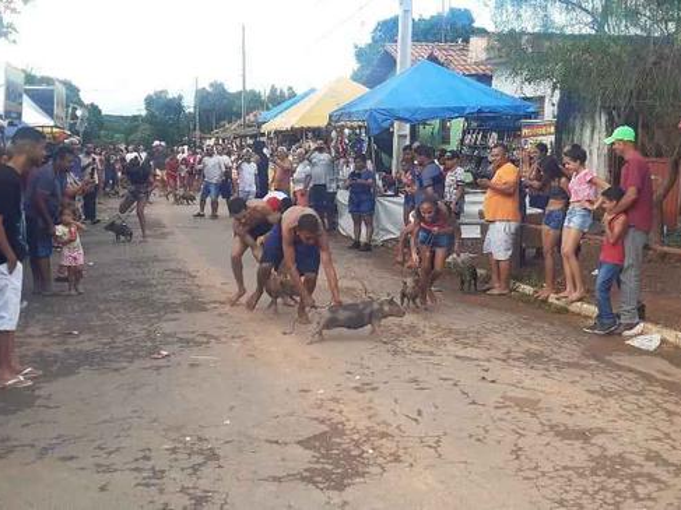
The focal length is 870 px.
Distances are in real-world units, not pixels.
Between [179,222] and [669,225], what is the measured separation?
33.7ft

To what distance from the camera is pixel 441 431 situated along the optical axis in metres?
5.26

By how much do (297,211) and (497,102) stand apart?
280 inches

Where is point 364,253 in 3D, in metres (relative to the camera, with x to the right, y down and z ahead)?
(0.39, -0.02, 14.17)

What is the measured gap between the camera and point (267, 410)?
5.66m

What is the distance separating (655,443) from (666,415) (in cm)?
63

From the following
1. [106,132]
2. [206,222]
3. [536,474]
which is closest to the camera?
[536,474]

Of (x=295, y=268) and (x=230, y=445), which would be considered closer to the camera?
(x=230, y=445)

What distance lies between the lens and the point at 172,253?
13.8 meters

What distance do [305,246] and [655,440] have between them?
13.4ft

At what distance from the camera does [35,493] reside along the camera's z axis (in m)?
4.31

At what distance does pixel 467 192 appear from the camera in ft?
47.6

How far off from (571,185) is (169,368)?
15.5 ft

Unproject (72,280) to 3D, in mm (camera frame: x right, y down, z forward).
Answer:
(-3106, 292, 10171)

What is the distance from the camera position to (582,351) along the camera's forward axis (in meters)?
7.51

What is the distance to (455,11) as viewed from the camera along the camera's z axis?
48.9 m

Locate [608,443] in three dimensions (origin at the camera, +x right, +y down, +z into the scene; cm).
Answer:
(157, 111, 508)

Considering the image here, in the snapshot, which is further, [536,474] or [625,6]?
[625,6]

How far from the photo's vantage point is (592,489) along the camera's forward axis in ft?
14.4

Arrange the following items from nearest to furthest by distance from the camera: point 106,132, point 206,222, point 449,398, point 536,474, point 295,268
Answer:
point 536,474, point 449,398, point 295,268, point 206,222, point 106,132

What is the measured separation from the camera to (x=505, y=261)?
10249 mm

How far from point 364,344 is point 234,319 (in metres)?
1.63

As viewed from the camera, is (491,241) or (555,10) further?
(555,10)
